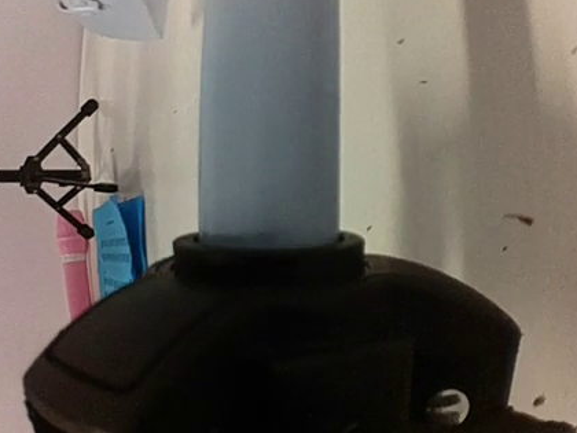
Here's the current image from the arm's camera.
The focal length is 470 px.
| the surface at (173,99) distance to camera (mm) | 289 |
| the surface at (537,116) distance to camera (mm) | 91 |
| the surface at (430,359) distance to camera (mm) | 67 |
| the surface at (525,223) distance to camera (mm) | 96 |
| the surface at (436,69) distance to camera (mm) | 115 |
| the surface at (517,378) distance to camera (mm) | 97 |
